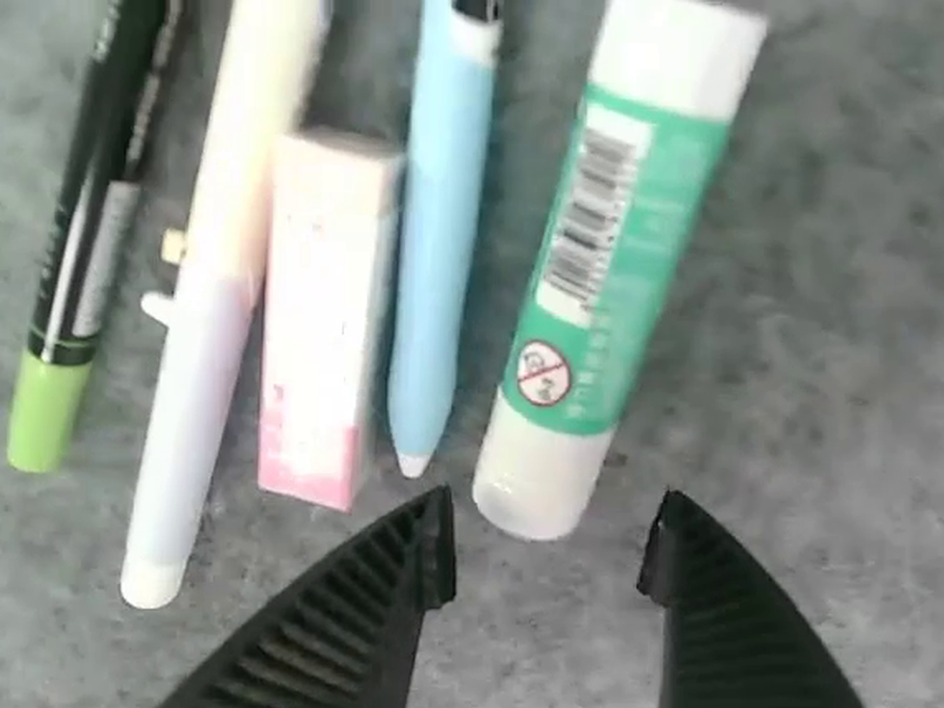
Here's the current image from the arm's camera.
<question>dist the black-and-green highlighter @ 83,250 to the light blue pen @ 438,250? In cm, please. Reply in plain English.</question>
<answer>Between the black-and-green highlighter @ 83,250 and the light blue pen @ 438,250, the distance is 5.6 cm.</answer>
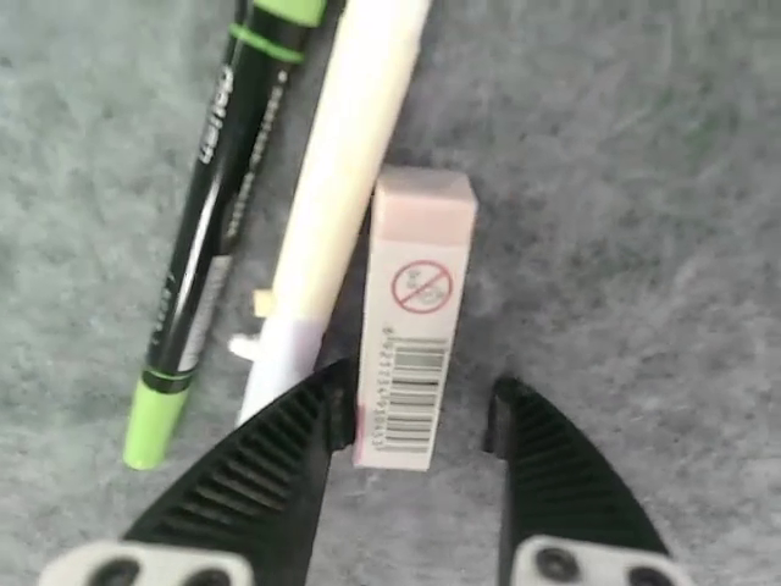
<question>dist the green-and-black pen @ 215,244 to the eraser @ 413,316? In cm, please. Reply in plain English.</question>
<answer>Between the green-and-black pen @ 215,244 and the eraser @ 413,316, the distance is 3.7 cm.</answer>
